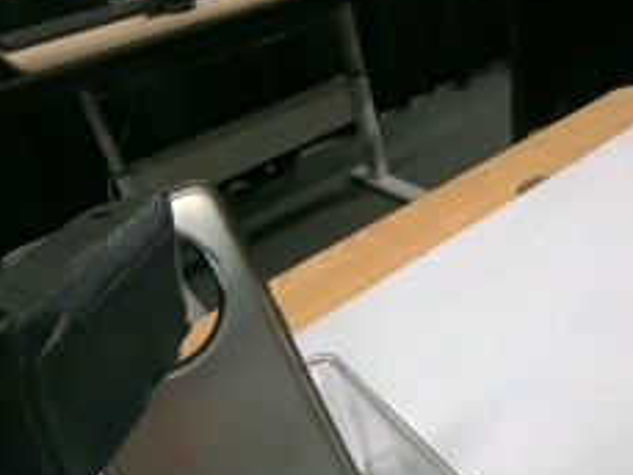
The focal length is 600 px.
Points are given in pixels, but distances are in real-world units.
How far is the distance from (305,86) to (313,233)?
628mm

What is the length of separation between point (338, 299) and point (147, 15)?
105.6 centimetres

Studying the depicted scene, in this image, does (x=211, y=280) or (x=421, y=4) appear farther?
(x=421, y=4)

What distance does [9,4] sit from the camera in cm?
159.8

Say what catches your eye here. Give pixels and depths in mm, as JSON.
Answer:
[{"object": "metal plate", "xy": [236, 440], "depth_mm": 237}]

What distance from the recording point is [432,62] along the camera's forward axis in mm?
2515

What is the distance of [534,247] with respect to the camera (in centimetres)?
40.2

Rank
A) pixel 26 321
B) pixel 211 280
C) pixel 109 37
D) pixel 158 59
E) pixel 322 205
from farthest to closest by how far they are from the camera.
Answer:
pixel 322 205
pixel 211 280
pixel 109 37
pixel 158 59
pixel 26 321

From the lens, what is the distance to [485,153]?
202.1 cm

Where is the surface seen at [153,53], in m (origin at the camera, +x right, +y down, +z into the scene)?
(-0.256, -0.295, 1.016)

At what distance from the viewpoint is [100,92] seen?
5.069 ft

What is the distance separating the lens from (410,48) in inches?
96.05

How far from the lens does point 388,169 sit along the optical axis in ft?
6.847

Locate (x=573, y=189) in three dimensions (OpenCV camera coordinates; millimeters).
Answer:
(205, -39, 455)

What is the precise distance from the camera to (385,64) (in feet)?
7.916

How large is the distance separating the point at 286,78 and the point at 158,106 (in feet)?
1.469

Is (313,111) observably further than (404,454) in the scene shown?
Yes

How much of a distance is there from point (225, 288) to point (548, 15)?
1.418m
